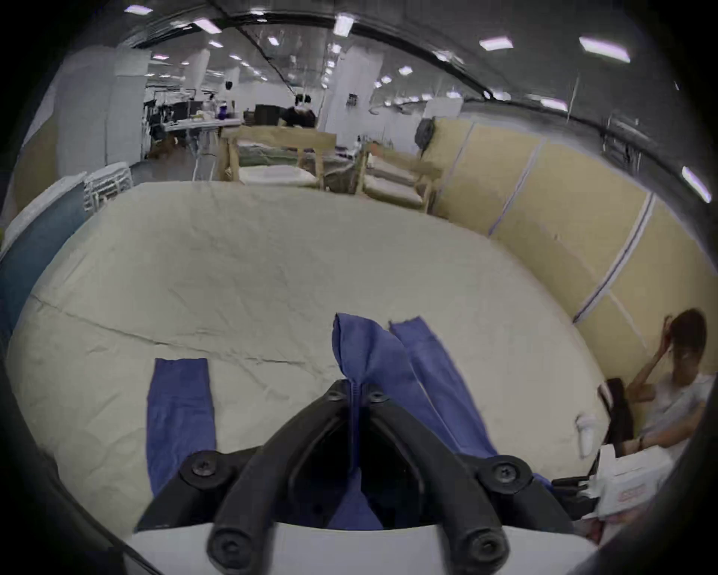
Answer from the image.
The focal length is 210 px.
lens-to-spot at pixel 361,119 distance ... 4996 millimeters
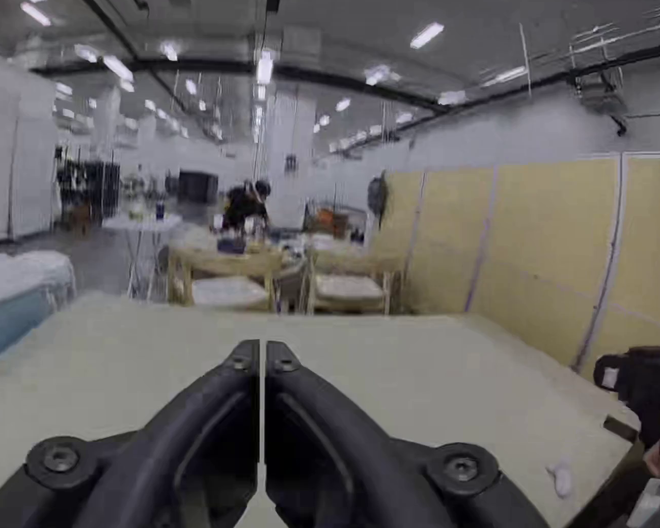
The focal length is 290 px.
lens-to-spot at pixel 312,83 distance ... 5864 millimeters
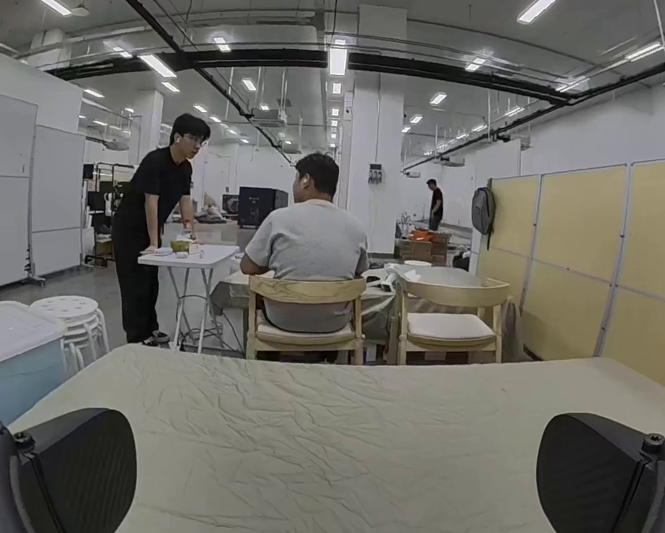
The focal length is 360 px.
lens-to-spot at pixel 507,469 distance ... 676 millimeters
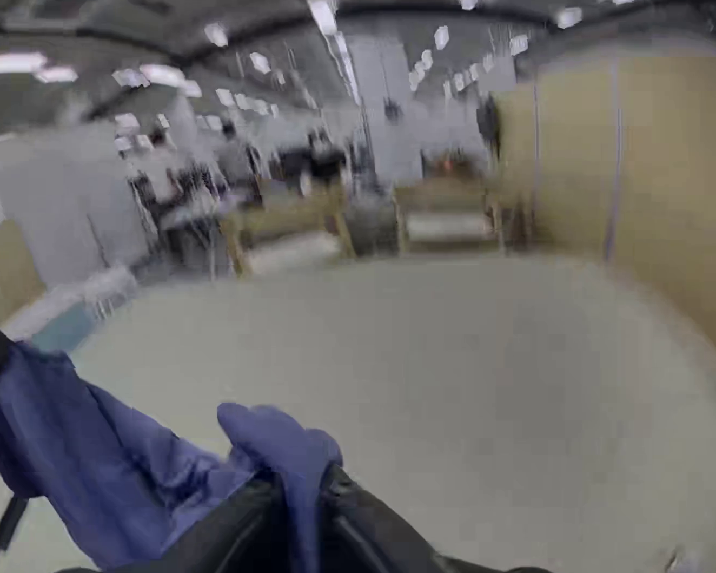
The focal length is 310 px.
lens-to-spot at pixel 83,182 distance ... 2804 millimeters
